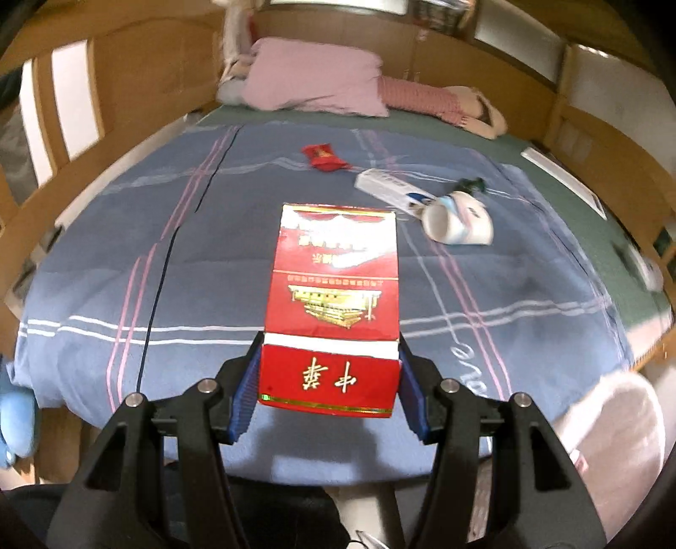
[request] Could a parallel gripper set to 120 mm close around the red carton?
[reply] Yes.
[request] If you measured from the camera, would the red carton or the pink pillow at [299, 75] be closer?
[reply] red carton
